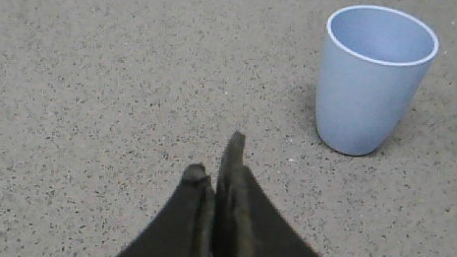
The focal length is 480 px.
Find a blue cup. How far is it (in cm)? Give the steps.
Pixel: (380, 52)
Endpoints: (325, 142), (397, 9)
Apparent span = √((397 - 325)² + (142 - 9)²) = 151 px
True span ≈ 11.9 cm
Distance from the camera = focal length × true span / apparent span = 480 × 11.9 / 151 = 37.8 cm
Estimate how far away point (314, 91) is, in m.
0.462
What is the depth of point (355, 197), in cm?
36.7
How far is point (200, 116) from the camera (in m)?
0.425
